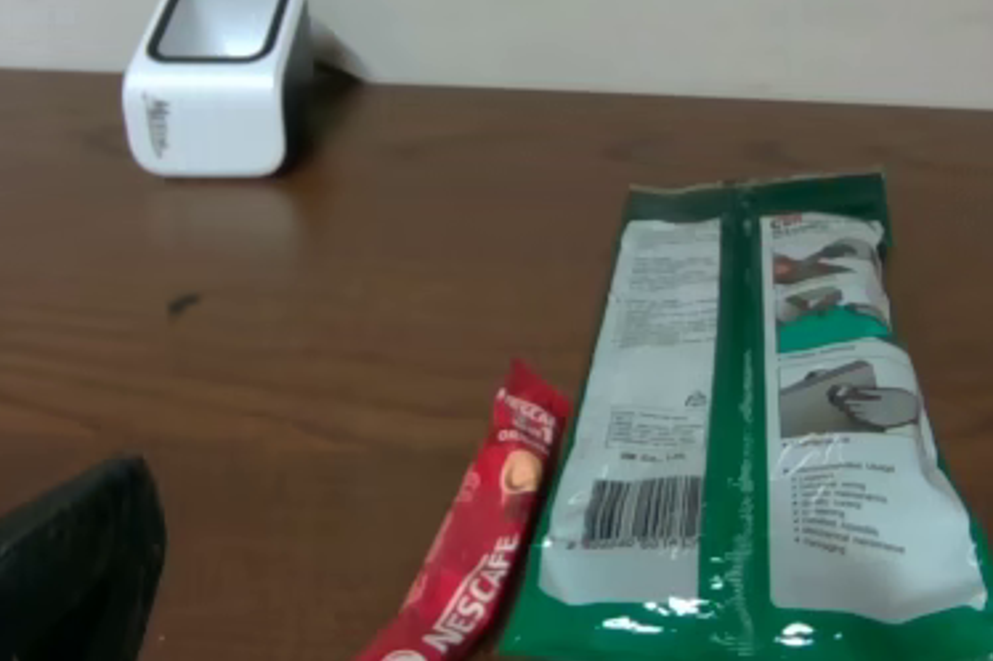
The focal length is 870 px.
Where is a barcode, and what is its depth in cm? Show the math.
Position in the image: (646, 511)
Edges: (587, 513), (698, 510)
Apparent size = √((698 − 587)² + (513 − 510)²) = 111 px
Physical size ≈ 3.5 cm
Distance = focal length × physical size ÷ apparent size = 870 × 3.5 ÷ 111 = 27.4 cm
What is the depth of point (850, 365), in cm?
30.9
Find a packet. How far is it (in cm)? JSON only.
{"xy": [758, 548], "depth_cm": 25.0}
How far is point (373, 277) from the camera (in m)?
0.422
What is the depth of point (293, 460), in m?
0.319
